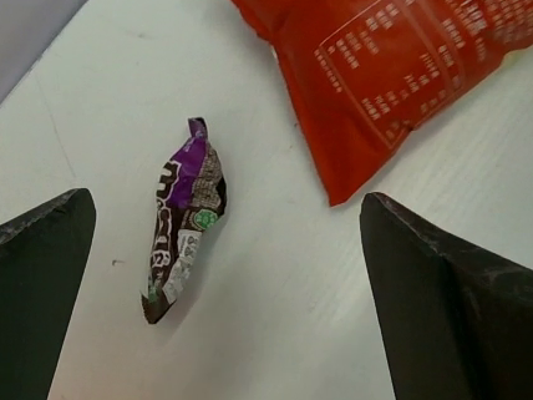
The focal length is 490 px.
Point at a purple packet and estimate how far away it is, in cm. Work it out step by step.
Pixel: (192, 187)
Opposite edges: (177, 298), (202, 119)
Apparent size = √((202 − 177)² + (298 − 119)²) = 181 px
Real size ≈ 10.6 cm
Distance = focal length × real size ÷ apparent size = 490 × 10.6 ÷ 181 = 28.7 cm
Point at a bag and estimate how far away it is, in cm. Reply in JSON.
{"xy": [389, 11], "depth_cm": 25.2}
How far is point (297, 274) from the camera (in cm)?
29.6
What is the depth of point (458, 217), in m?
0.284
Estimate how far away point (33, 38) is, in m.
0.398
